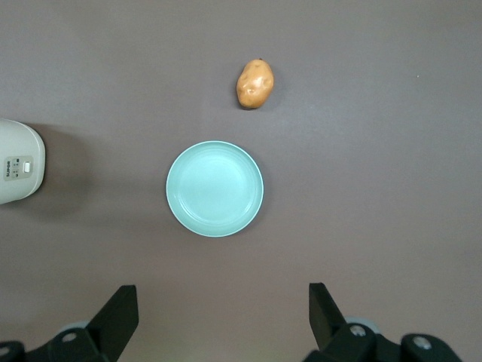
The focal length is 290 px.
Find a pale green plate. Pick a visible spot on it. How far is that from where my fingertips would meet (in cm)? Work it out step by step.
Where the fingertips would meet: at (226, 281), depth ≈ 15.5 cm
Pale green plate: at (215, 180), depth ≈ 60.5 cm
Forward = object depth − fingertip depth = 60.5 − 15.5 = 45.0 cm
Right of the fingertips ≈ -5.1 cm
Down from the fingertips ≈ -5.5 cm
Total distance = √(forward² + right² + down²) = √(45.0² + (-5.1)² + (-5.5)²) = 45.6 cm
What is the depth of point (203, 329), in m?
0.65
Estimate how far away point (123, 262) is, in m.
0.63
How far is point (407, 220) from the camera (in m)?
0.63
